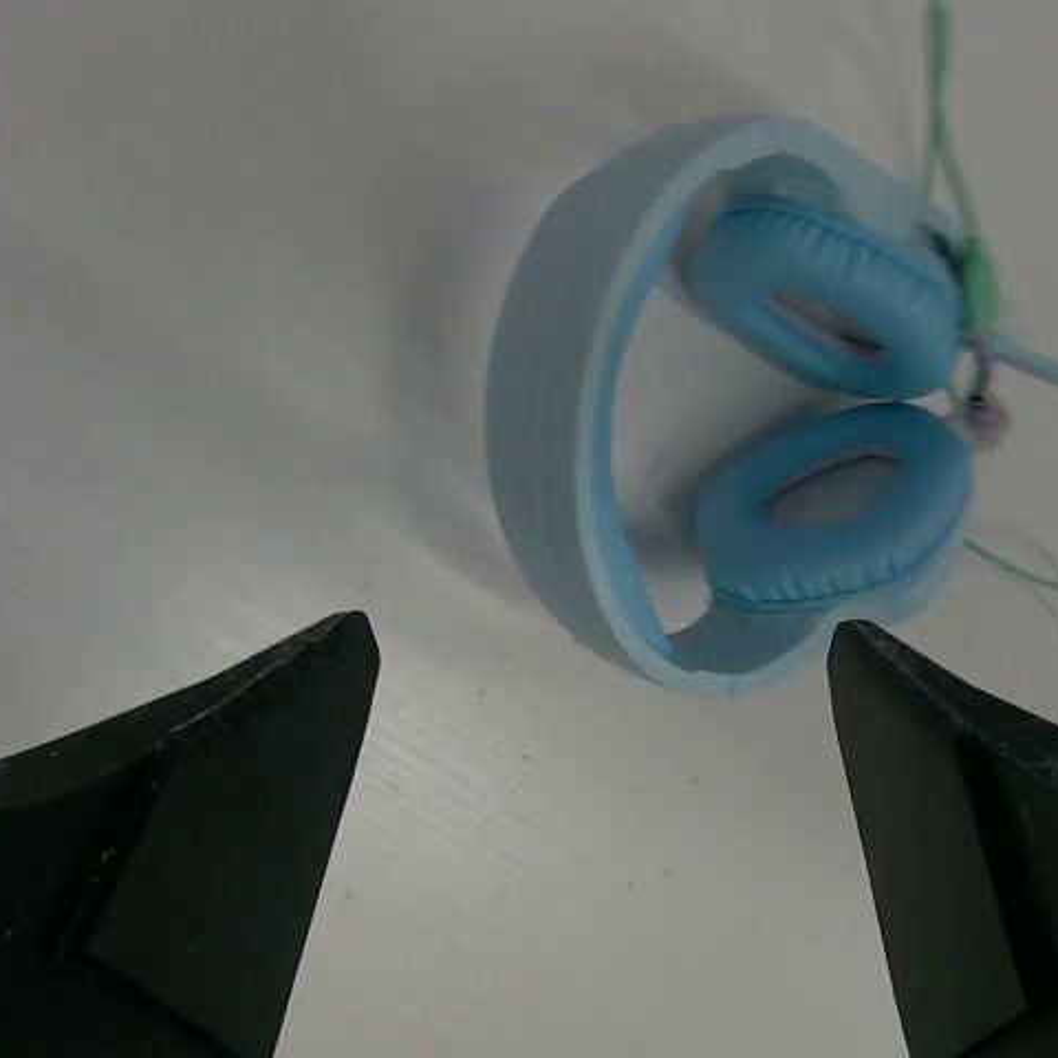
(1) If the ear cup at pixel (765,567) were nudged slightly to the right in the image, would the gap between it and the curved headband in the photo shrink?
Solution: No
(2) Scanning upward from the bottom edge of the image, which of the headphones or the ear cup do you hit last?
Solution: The headphones
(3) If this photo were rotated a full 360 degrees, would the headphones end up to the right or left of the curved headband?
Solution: Right
